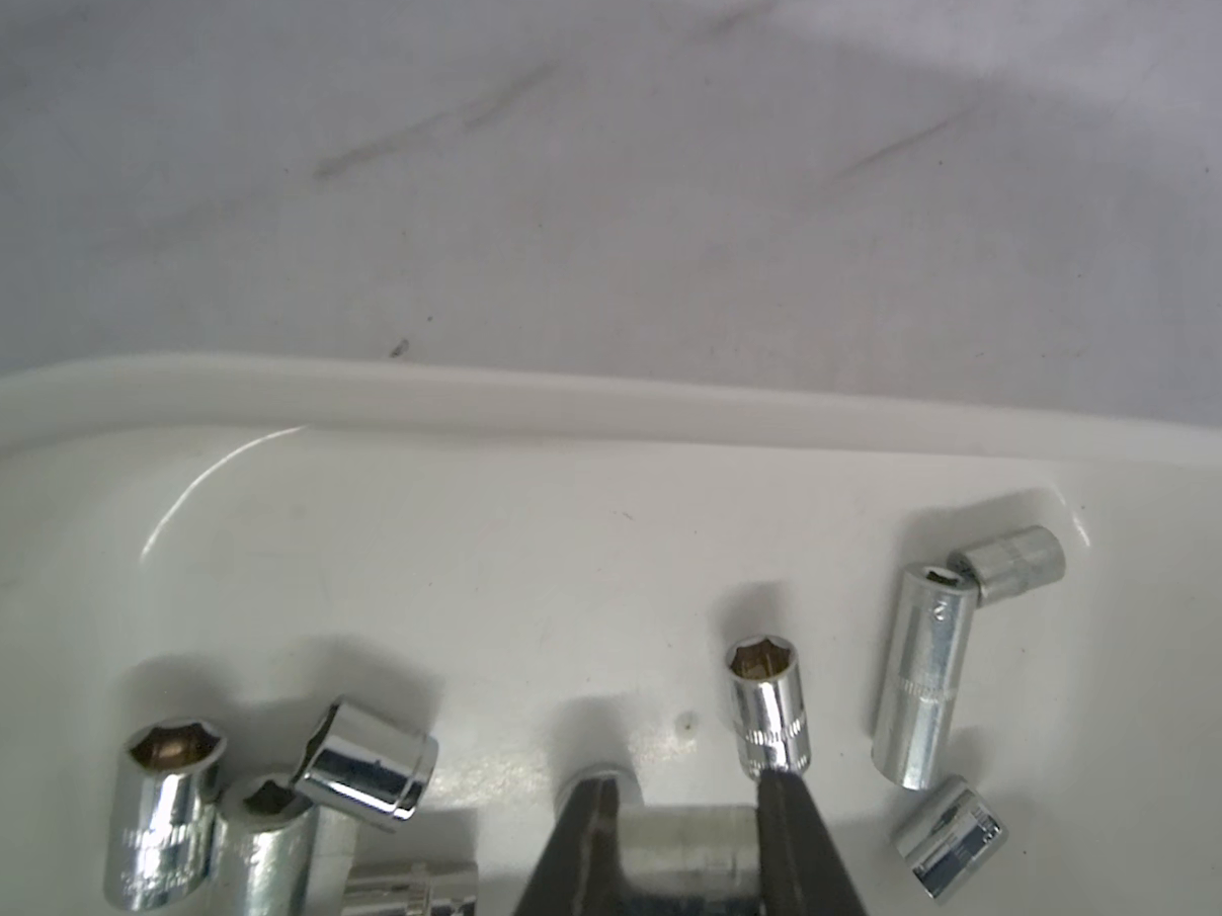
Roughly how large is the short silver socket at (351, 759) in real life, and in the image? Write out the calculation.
Physical size ≈ 2.3 cm
Edges: (308, 741), (423, 791)
Size in the image = √((423 − 308)² + (791 − 741)²) = 125 px
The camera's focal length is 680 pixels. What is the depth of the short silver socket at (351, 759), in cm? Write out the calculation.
Depth = focal length × physical size ÷ size in the image = 680 × 2.3 ÷ 125 = 12.5 cm
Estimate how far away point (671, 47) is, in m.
0.126
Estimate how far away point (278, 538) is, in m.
0.122
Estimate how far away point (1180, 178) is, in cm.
16.6
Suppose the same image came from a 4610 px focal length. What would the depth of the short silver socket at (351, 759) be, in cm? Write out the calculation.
Depth = focal length × physical size ÷ size in the image = 4610 × 2.3 ÷ 125 = 84.8 cm
